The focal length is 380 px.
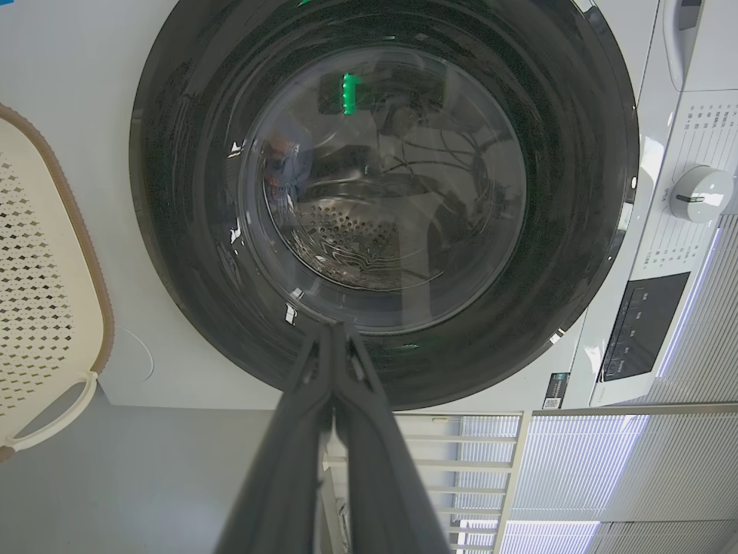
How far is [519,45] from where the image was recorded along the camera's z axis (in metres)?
0.290

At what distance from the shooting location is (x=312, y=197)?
0.399 m

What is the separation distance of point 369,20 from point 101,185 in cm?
30.9

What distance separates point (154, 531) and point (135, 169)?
687mm

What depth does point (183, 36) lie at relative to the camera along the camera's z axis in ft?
0.903

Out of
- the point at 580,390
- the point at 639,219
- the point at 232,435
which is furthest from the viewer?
the point at 232,435

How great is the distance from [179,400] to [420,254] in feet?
1.294

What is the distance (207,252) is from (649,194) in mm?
420

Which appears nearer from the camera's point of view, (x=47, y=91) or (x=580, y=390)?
(x=47, y=91)

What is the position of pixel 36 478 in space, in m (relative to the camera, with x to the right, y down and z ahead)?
(-0.411, 0.251, 0.423)

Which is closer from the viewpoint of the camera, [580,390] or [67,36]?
[67,36]

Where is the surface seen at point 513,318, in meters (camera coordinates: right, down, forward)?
(0.145, 0.043, 0.390)

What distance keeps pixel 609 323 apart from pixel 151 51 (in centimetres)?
51.1

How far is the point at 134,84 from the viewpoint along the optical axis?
318mm

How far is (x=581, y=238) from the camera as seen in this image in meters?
0.344

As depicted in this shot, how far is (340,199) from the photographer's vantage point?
40.0cm

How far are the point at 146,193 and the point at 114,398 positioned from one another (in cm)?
36.7

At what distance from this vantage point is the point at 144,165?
32.0 cm

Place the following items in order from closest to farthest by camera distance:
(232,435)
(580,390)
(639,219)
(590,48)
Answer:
1. (590,48)
2. (639,219)
3. (580,390)
4. (232,435)

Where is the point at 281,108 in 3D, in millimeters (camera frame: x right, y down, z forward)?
(-83, -160, 345)

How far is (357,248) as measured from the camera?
0.421 metres

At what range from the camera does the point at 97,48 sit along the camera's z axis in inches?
12.00

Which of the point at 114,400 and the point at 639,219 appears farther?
the point at 114,400
